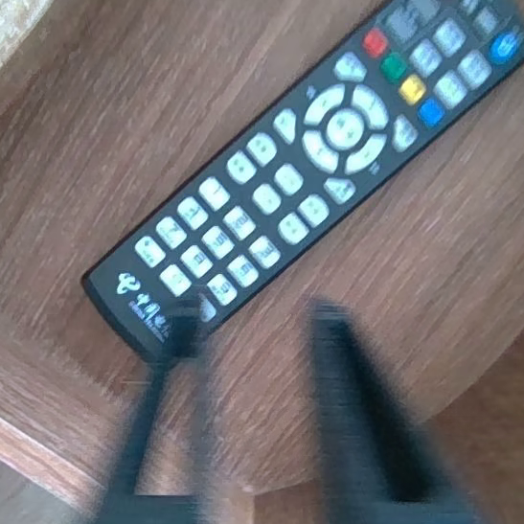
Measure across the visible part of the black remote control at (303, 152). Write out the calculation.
Actual span ≈ 5.0 cm
Endpoints: (266, 109), (353, 209)
Apparent span = √((353 - 266)² + (209 - 109)²) = 133 px
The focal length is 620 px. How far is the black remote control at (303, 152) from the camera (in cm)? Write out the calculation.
Depth = focal length · actual span / apparent span = 620 · 5.0 / 133 = 23.3 cm
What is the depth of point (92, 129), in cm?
25.7
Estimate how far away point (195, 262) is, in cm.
24.3
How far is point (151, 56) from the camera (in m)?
0.25
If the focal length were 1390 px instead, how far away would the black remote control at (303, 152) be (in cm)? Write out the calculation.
Depth = focal length · actual span / apparent span = 1390 · 5.0 / 133 = 52.3 cm
